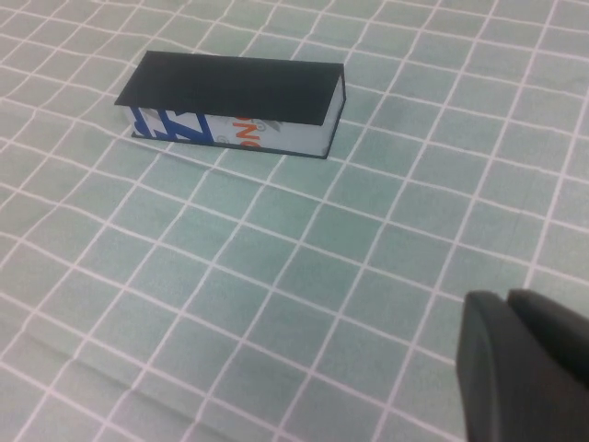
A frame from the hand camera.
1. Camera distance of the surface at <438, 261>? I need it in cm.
Approximately 36.8 cm
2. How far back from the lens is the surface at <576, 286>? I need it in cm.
Approximately 34.8 cm
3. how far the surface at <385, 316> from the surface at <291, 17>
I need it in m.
Approximately 0.345 m
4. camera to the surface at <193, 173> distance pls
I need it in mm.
Approximately 439 mm
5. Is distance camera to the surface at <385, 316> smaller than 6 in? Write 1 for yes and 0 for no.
0
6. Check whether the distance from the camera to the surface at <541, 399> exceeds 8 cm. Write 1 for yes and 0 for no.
0
